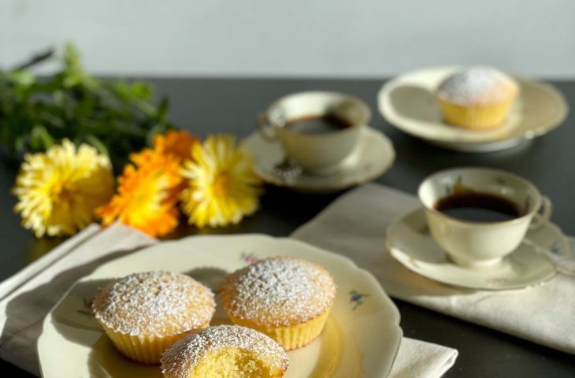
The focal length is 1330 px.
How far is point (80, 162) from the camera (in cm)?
100.0
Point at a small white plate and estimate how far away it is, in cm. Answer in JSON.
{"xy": [431, 126], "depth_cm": 113.9}
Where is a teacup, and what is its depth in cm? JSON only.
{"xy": [474, 231], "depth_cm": 90.3}
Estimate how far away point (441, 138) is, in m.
1.104
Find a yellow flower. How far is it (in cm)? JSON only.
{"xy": [62, 188], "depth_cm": 99.7}
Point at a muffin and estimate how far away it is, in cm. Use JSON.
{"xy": [152, 312], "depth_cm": 83.6}
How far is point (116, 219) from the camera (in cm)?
98.2
